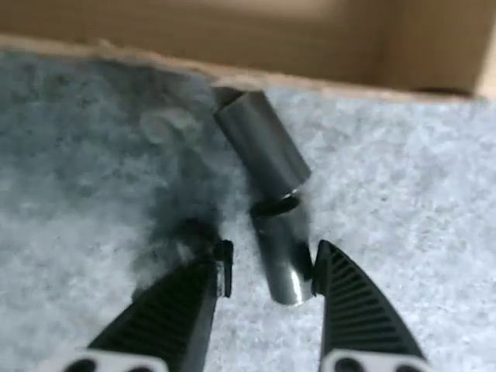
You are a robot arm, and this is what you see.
width of the dark sleeve at (x=280, y=260) in cm? Answer in JSON.
=> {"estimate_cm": 1.7}
What is the length of the dark sleeve at (x=280, y=260) at its widest or tallest, whichever is longer in cm? Answer in JSON.
=> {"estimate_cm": 3.8}
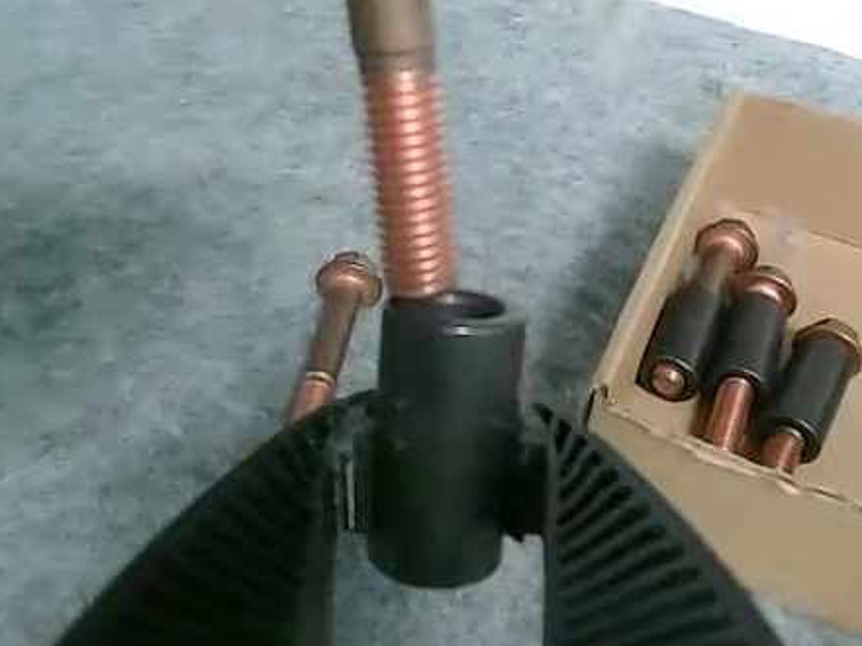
width of the black sleeve at (x=447, y=367) in cm? Answer in JSON.
=> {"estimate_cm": 2.0}
What is the length of the black sleeve at (x=447, y=367) at its widest or tallest, whichever is longer in cm? Answer in JSON.
=> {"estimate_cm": 3.9}
